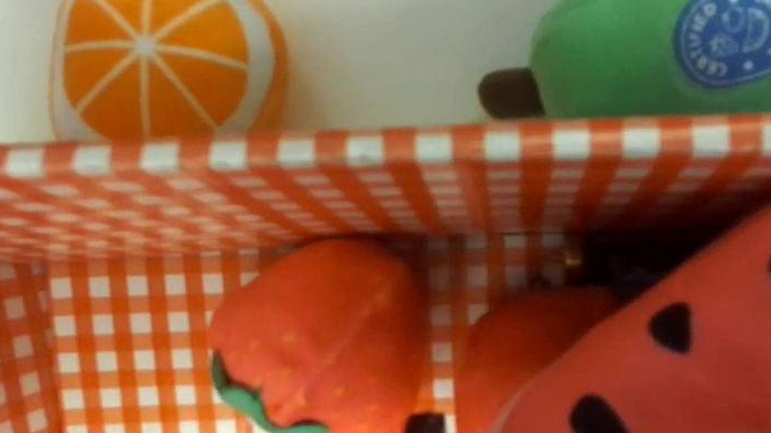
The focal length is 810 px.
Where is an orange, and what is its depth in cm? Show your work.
Position in the image: (170, 62)
Opposite edges: (53, 46), (285, 46)
Size in the image = 285 − 53 = 232 px
Actual size ≈ 5.1 cm
Distance = focal length × actual size / size in the image = 810 × 5.1 / 232 = 17.8 cm
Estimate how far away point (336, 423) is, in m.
0.19
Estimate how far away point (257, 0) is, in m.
0.19
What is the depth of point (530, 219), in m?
0.18
